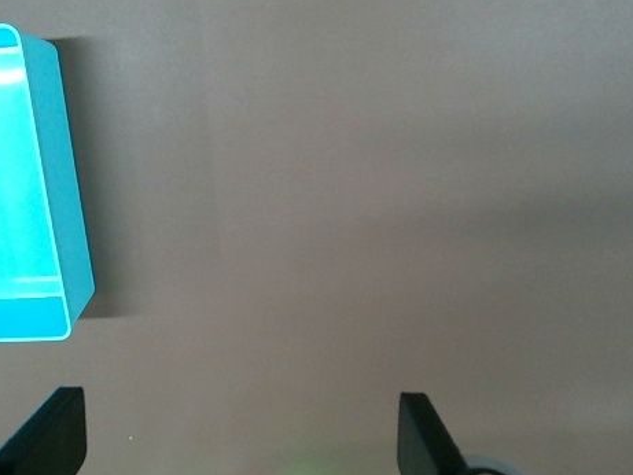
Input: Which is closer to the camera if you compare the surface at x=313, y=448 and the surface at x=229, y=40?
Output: The surface at x=229, y=40
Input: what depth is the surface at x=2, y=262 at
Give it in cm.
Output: About 62.9 cm
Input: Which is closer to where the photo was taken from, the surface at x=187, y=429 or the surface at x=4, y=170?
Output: The surface at x=4, y=170
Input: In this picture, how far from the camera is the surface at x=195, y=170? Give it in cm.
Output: About 60.6 cm
